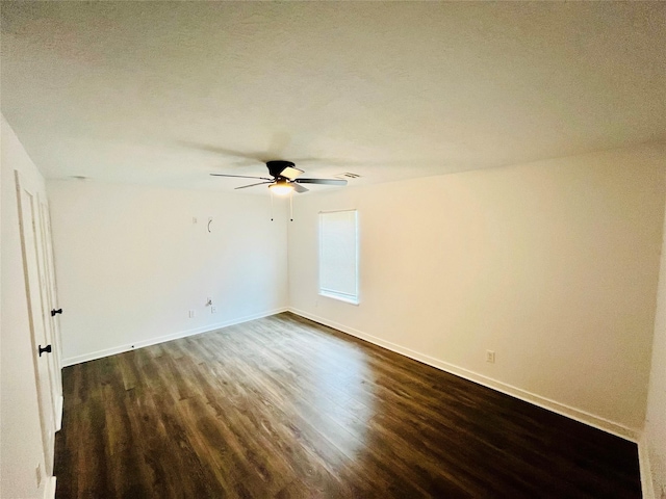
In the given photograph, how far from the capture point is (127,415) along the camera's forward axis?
2.55 meters

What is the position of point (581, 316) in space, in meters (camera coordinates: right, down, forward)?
(2.12, 0.57, 2.39)

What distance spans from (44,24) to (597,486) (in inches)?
139

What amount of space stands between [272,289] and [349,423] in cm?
342

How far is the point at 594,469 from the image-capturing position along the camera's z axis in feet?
6.39

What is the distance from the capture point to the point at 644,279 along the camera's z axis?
2105 mm

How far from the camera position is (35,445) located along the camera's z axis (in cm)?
154

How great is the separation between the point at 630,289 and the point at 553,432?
1.29m

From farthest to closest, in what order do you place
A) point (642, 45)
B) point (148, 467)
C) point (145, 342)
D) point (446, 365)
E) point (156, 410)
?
point (145, 342) → point (446, 365) → point (156, 410) → point (148, 467) → point (642, 45)

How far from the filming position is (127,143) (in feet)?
6.64

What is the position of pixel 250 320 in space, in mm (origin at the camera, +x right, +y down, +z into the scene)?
(-1517, 1307, 5145)

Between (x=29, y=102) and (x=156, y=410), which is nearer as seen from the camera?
(x=29, y=102)

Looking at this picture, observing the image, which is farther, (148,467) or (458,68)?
(148,467)

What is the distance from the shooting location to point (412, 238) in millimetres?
3590

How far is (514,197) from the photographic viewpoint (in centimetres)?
272

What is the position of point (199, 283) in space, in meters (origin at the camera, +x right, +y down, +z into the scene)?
(-2.17, 0.55, 4.56)

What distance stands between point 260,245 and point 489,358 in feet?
13.0

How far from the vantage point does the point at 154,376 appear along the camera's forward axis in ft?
10.6

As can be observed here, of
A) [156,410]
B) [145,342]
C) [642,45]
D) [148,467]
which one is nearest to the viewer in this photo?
[642,45]

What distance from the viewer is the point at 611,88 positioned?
4.06 feet

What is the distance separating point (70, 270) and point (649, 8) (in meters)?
5.05

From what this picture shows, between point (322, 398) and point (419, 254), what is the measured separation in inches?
78.9

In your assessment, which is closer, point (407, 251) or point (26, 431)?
point (26, 431)
